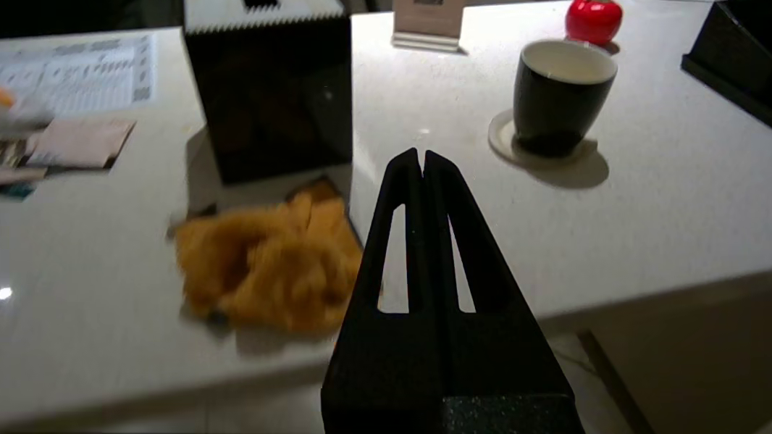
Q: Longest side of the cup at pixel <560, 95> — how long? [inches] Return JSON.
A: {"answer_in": 4.7}
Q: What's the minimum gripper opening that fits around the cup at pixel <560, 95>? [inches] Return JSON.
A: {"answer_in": 3.4}
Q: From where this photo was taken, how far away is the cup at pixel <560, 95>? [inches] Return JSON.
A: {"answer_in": 17.0}
